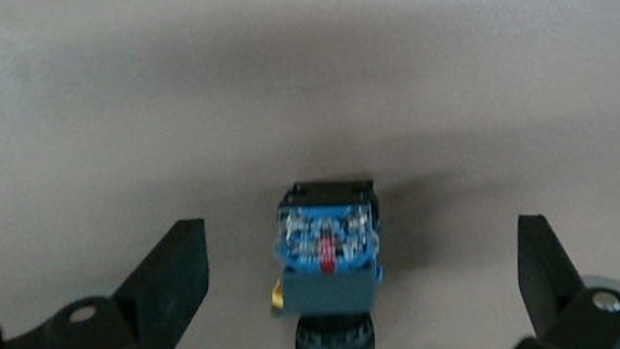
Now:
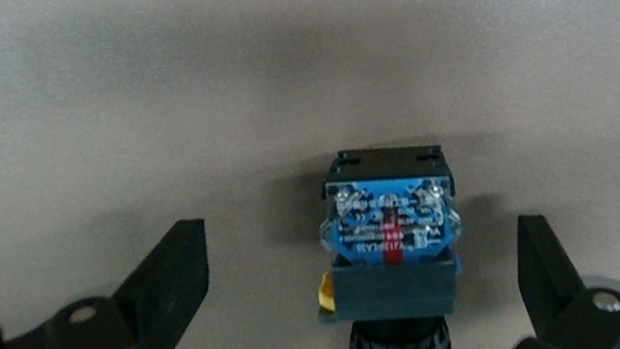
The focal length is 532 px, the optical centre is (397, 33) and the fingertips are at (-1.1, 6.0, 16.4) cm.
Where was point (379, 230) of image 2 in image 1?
[317, 246]
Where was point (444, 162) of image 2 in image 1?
[372, 194]
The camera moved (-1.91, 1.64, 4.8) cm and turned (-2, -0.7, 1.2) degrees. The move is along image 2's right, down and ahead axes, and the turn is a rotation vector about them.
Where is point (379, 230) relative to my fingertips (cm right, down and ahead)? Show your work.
In image 1: (317, 246)
Lens distortion: small
Corrected for the turn = (317, 246) rotated by (2, 0.7, -1.2) degrees = (329, 226)
Parallax in x = 329 - 379 = -50 px
Pixels from centre = 329 - 397 = -68 px
Depth = (focal length * move right - pixels from centre * move ahead) / parallax = (532 * (-1.91) - (-68) * 4.8) / (-50) = (-1016.12 - (-326.4)) / (-50) = -689.72 / (-50) = 13.8 cm
Right of the camera = (x - centre x) * depth / focal length = (379 - 397) * 13.8 / 532 = -0.5 cm
Down from the camera = (y - centre y) * depth / focal length = (230 - 33) * 13.8 / 532 = 5.1 cm
From the fingertips = (right, down, depth) - fingertips = (-0.5, 5.1, 13.8) - (-1.1, 6.0, 16.4) = (0.6, -0.9, -2.6) cm
Would the fingertips close on that exact spot? maybe
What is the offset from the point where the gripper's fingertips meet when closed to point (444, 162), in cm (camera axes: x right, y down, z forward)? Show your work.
In image 1: (372, 194)
Lens distortion: small
Corrected for the turn = (372, 194) rotated by (2, 0.7, -1.2) degrees = (382, 174)
Parallax in x = 382 - 444 = -62 px
Pixels from centre = 382 - 397 = -15 px
Depth = (focal length * move right - pixels from centre * move ahead) / parallax = (532 * (-1.91) - (-15) * 4.8) / (-62) = (-1016.12 - (-72)) / (-62) = -944.12 / (-62) = 15.2 cm
Right of the camera = (x - centre x) * depth / focal length = (444 - 397) * 15.2 / 532 = 1.3 cm
Down from the camera = (y - centre y) * depth / focal length = (162 - 33) * 15.2 / 532 = 3.7 cm
From the fingertips = (right, down, depth) - fingertips = (1.3, 3.7, 15.2) - (-1.1, 6.0, 16.4) = (2.4, -2.3, -1.2) cm
Would the fingertips close on that exact spot? no
